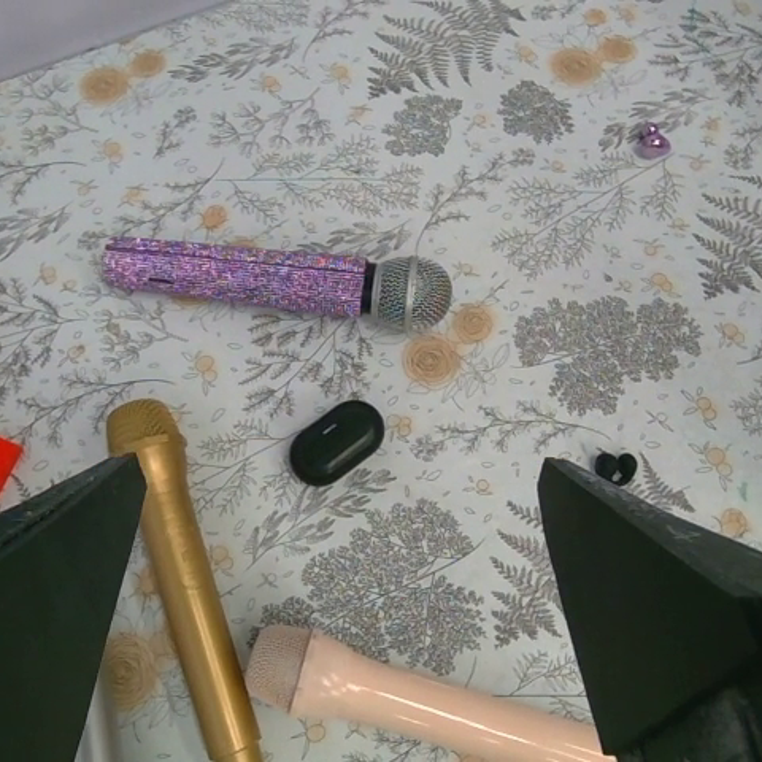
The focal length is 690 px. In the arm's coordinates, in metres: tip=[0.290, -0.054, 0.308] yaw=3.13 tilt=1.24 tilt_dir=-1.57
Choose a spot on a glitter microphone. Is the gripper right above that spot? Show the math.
Glitter microphone: at (299, 281)
Spot straight below the gripper: (353, 590)
Offset right in the image ≈ -0.035 m
Offset up in the image ≈ 0.194 m
Image right, in the arm's axes = (cos(yaw), sin(yaw)) = (cos(3.13), sin(3.13)) = (-1.000, 0.012)
Image up, in the arm's axes = (-sin(yaw), cos(yaw)) = (-0.012, -1.000)
Move = offset right · image right + offset up · image up = -0.035 · (-1.000, 0.012) + 0.194 · (-0.012, -1.000) = (0.033, -0.194) m
Target = tip + move = (0.290, -0.054) + (0.033, -0.194) = (0.323, -0.248) m
Length of the move = √(0.033² + (-0.194)²) = 0.197 m
Lined up (within 0.02 m)? 0.197 ≥ 0.02, so no
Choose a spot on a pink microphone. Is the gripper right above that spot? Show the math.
Pink microphone: at (307, 675)
Spot straight below the gripper: (353, 590)
Offset right in the image ≈ -0.024 m
Offset up in the image ≈ -0.048 m
Image right, in the arm's axes = (cos(yaw), sin(yaw)) = (cos(3.13), sin(3.13)) = (-1.000, 0.012)
Image up, in the arm's axes = (-sin(yaw), cos(yaw)) = (-0.012, -1.000)
Move = offset right · image right + offset up · image up = -0.024 · (-1.000, 0.012) + (-0.048) · (-0.012, -1.000) = (0.025, 0.048) m
Target = tip + move = (0.290, -0.054) + (0.025, 0.048) = (0.315, -0.006) m
Length of the move = √(0.025² + 0.048²) = 0.054 m
Lined up (within 0.02 m)? 0.054 ≥ 0.02, so no
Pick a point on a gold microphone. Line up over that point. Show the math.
Gold microphone: at (143, 435)
Spot straight below the gripper: (353, 590)
Offset right in the image ≈ -0.125 m
Offset up in the image ≈ 0.086 m
Image right, in the arm's axes = (cos(yaw), sin(yaw)) = (cos(3.13), sin(3.13)) = (-1.000, 0.012)
Image up, in the arm's axes = (-sin(yaw), cos(yaw)) = (-0.012, -1.000)
Move = offset right · image right + offset up · image up = -0.125 · (-1.000, 0.012) + 0.086 · (-0.012, -1.000) = (0.124, -0.087) m
Target = tip + move = (0.290, -0.054) + (0.124, -0.087) = (0.414, -0.141) m
Length of the move = √(0.124² + (-0.087)²) = 0.151 m
Lined up to begin with (within 0.02 m)? 0.151 ≥ 0.02, so no
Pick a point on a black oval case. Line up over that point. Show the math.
Black oval case: at (340, 440)
Spot straight below the gripper: (353, 590)
Offset right in the image ≈ -0.008 m
Offset up in the image ≈ 0.089 m
Image right, in the arm's axes = (cos(yaw), sin(yaw)) = (cos(3.13), sin(3.13)) = (-1.000, 0.012)
Image up, in the arm's axes = (-sin(yaw), cos(yaw)) = (-0.012, -1.000)
Move = offset right · image right + offset up · image up = -0.008 · (-1.000, 0.012) + 0.089 · (-0.012, -1.000) = (0.007, -0.089) m
Target = tip + move = (0.290, -0.054) + (0.007, -0.089) = (0.297, -0.143) m
Length of the move = √(0.007² + (-0.089)²) = 0.089 m
Lined up to begin with (within 0.02 m)? 0.089 ≥ 0.02, so no
